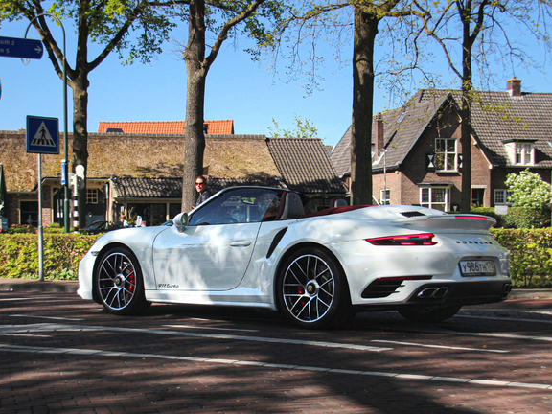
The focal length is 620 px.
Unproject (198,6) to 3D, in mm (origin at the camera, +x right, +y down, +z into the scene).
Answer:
(-1736, -4521, 13896)

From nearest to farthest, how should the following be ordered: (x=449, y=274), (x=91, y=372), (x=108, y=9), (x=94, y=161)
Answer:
(x=91, y=372) → (x=449, y=274) → (x=108, y=9) → (x=94, y=161)

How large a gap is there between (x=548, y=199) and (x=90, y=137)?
30.3m

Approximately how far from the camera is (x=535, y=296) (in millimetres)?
9897

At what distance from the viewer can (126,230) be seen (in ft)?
24.0

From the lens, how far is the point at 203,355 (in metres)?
4.69

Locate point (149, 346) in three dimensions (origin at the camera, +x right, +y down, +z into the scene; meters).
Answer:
(-1.04, 1.14, 5.05)

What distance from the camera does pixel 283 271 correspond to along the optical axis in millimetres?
5976

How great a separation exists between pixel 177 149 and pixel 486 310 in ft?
114

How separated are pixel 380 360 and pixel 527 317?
382 centimetres

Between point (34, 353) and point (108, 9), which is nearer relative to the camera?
point (34, 353)

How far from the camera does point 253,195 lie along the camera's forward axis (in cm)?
671

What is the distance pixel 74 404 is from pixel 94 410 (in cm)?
18

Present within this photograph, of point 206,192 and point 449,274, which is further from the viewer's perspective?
point 206,192

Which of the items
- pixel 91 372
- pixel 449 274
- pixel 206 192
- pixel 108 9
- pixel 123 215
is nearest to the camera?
pixel 91 372

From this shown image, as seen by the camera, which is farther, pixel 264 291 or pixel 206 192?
pixel 206 192

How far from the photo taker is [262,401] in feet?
11.3

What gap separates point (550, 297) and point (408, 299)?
5.61 meters

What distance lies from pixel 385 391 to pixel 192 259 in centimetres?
341

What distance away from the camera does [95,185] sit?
129 ft

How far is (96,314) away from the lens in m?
7.20

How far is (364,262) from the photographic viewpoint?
5.43 meters

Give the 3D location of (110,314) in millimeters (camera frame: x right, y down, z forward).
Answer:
(-1926, 1256, 7207)
